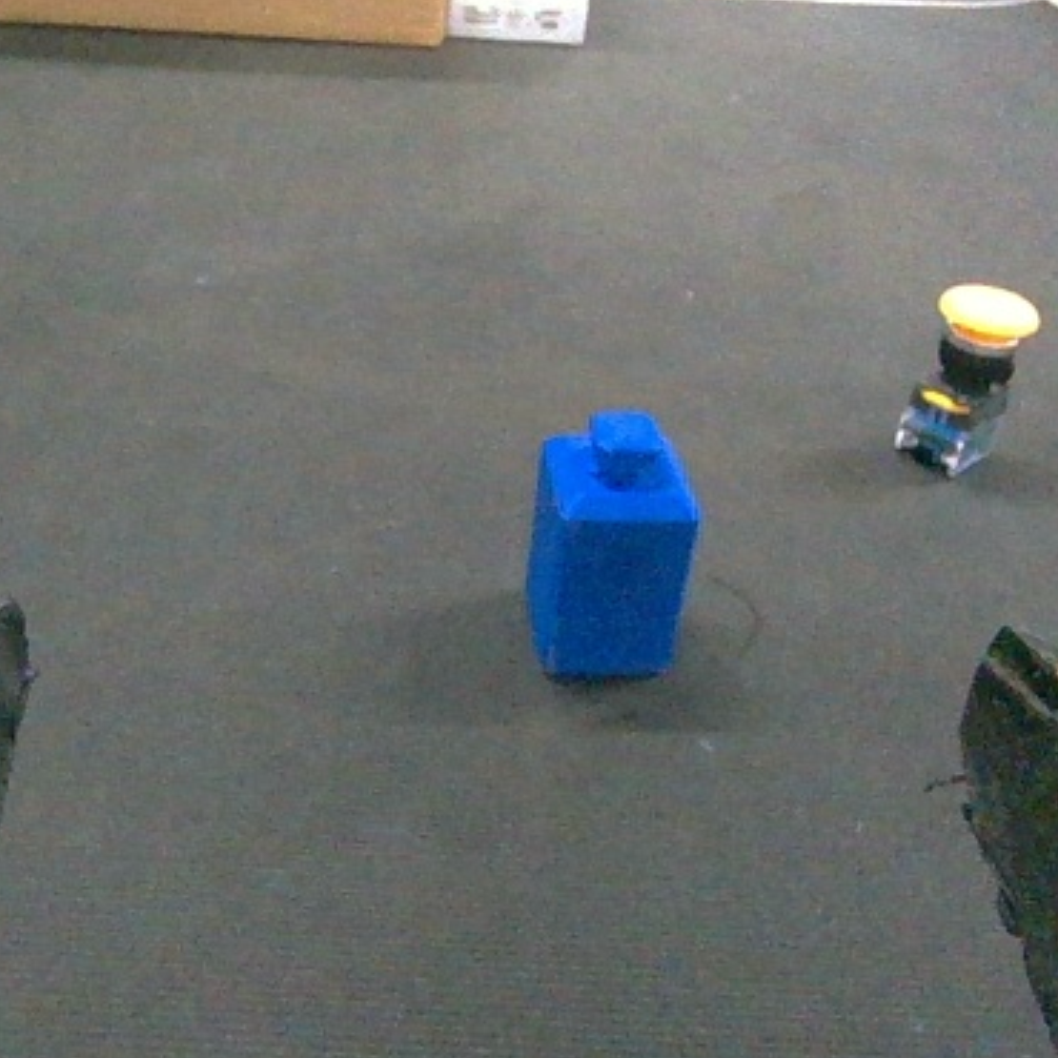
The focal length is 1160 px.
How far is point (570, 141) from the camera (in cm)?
91.0
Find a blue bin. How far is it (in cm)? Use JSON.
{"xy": [619, 510], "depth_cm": 36.8}
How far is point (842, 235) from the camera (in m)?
0.77
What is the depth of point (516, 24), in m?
1.16
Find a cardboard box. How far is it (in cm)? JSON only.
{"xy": [536, 18], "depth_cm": 115.6}
